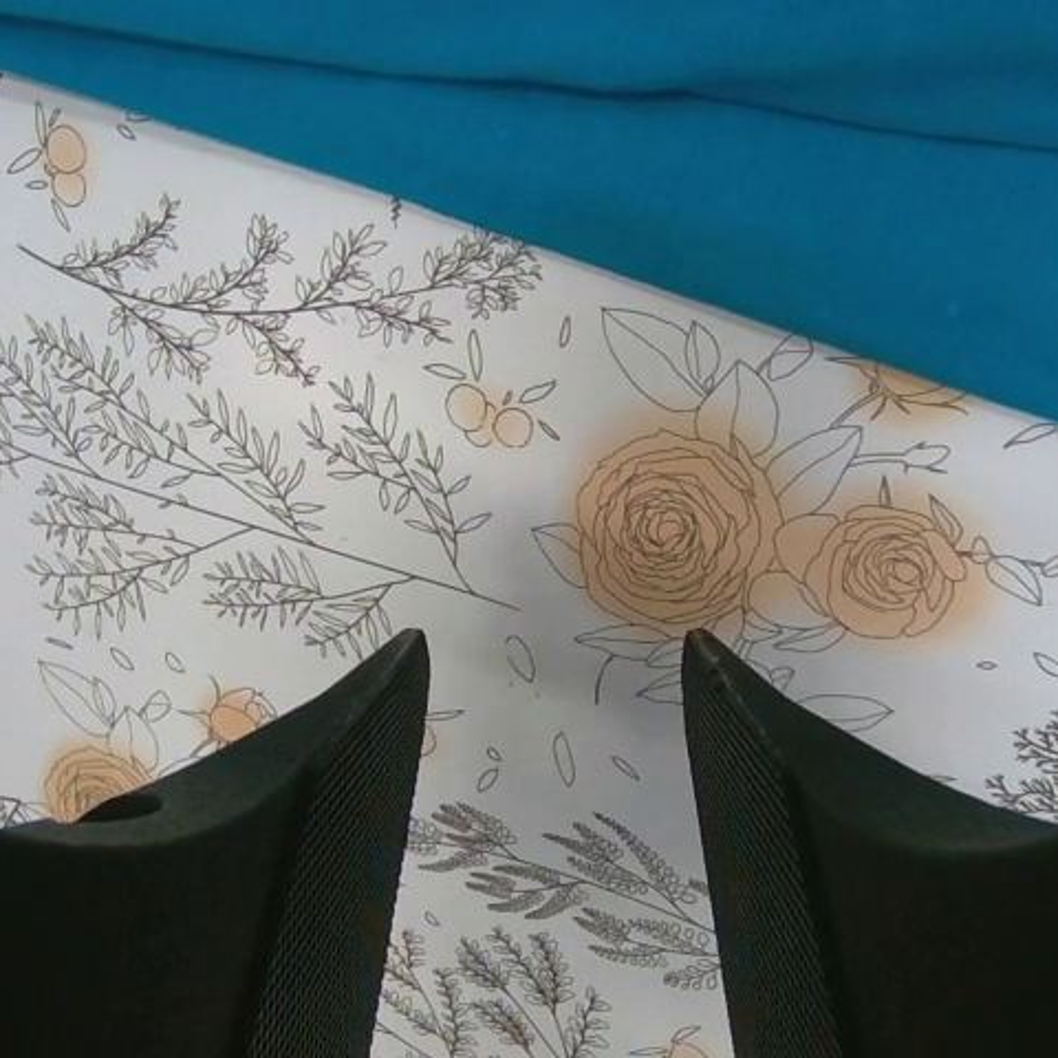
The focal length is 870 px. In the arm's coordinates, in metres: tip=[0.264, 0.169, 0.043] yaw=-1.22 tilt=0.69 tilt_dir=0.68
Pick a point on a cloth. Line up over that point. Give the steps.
Cloth: at (1003, 199)
Going straight down, the gripper lands at: (594, 599)
Gap right in the image ≈ 0.070 m
Gap up in the image ≈ 0.074 m
Image right, in the arm's axes = (cos(yaw), sin(yaw)) = (cos(-1.22), sin(-1.22)) = (0.344, -0.939)
Image up, in the arm's axes = (-sin(yaw), cos(yaw)) = (0.939, 0.344)
Move = gap right × image right + gap up × image up = 0.070 × (0.344, -0.939) + 0.074 × (0.939, 0.344) = (0.094, -0.040) m
Target = tip + move = (0.264, 0.169) + (0.094, -0.040) = (0.358, 0.129) m
Length of the move = √(0.094² + (-0.040)²) = 0.102 m
Already lined up (within 0.02 m)? 0.102 ≥ 0.02, so no
